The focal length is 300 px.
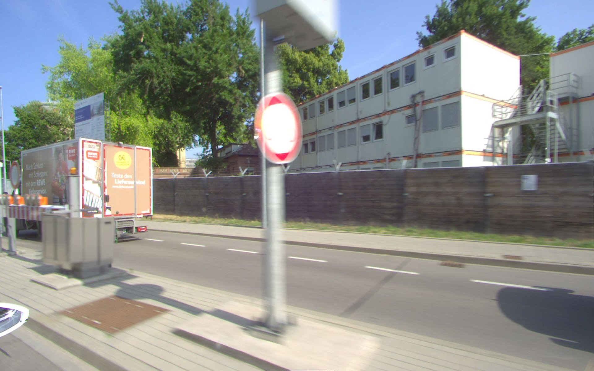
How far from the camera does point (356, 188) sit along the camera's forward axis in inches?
453

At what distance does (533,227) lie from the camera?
8721 millimetres

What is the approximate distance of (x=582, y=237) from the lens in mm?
8151

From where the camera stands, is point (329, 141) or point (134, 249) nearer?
point (134, 249)

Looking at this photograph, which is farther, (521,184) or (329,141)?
(329,141)

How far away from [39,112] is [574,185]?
70.5 m

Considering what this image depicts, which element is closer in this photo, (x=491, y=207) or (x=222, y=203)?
(x=491, y=207)

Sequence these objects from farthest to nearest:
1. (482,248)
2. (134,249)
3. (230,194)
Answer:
(230,194) > (134,249) > (482,248)

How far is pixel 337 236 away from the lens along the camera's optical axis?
9562mm

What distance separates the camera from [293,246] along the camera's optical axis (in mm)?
8921

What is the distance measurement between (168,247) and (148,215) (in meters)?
1.51

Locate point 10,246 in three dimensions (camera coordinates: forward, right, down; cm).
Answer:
(848, -802, 149)

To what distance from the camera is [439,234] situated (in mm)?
9292

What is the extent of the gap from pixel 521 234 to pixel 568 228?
3.49 feet

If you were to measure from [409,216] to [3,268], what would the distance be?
10.6m

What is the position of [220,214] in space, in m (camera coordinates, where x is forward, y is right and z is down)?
(15.39, -3.90, 1.11)

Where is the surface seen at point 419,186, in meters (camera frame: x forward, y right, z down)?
(10.31, 4.15, -0.16)

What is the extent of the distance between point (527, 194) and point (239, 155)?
4165 cm

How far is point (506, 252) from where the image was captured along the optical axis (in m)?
7.02

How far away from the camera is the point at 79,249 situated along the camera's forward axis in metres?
4.57

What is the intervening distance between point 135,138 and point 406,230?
134ft

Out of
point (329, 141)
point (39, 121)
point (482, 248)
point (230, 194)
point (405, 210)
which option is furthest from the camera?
point (39, 121)

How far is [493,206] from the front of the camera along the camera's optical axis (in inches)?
363
